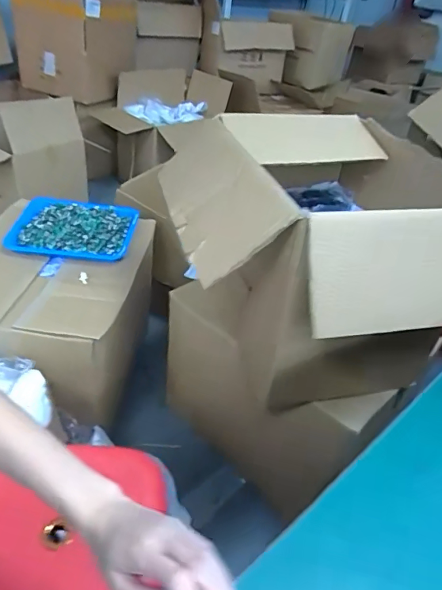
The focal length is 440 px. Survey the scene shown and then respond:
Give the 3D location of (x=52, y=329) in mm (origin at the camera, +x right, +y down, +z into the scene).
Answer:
(-377, 76, 972)

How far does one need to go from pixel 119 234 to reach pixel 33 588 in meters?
0.914

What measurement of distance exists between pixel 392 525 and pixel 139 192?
1356 millimetres

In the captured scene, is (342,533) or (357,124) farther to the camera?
(357,124)

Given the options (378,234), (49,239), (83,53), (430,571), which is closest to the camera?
(430,571)

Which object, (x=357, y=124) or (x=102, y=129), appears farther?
(x=102, y=129)

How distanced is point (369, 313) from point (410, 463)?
252mm

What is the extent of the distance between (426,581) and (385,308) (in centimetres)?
36.6

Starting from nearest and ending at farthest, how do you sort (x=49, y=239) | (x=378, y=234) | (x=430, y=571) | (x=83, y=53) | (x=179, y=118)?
(x=430, y=571) → (x=378, y=234) → (x=49, y=239) → (x=83, y=53) → (x=179, y=118)

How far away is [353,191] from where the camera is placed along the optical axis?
1.141 meters

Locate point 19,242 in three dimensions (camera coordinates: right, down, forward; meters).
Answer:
(-0.567, -0.147, 1.221)

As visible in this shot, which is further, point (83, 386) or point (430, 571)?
point (83, 386)

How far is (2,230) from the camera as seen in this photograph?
1271mm

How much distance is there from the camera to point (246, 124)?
102.2 cm

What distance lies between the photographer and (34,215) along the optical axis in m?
1.297

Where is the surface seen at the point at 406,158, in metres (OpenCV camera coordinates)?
(0.421, -0.311, 0.999)

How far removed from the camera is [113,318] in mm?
1018

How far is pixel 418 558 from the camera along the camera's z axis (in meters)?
0.397

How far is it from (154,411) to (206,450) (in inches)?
7.96

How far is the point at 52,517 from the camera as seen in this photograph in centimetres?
62.8

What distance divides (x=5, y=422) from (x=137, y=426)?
0.976 m

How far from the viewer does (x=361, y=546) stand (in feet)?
1.315

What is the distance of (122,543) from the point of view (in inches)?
13.96
